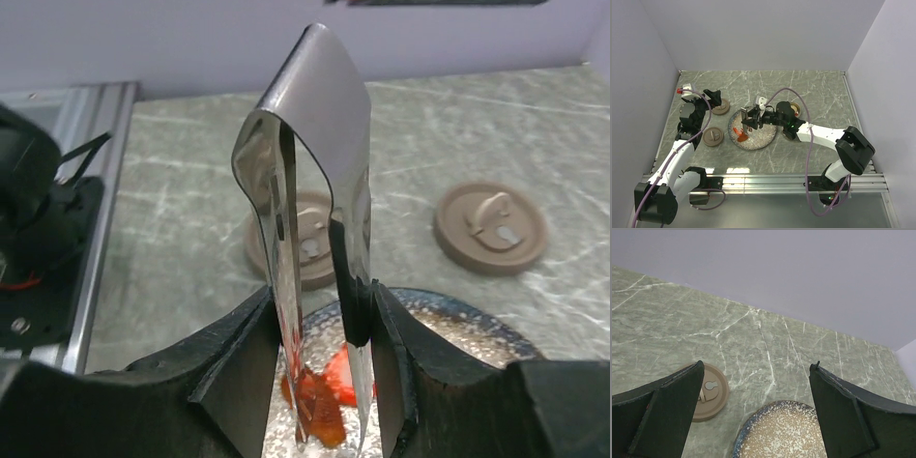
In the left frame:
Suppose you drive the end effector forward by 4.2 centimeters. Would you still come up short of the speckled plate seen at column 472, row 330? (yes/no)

yes

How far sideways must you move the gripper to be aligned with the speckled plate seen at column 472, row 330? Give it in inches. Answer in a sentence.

The sideways correction needed to align the end effector with the speckled plate seen at column 472, row 330 is 4.7 inches right.

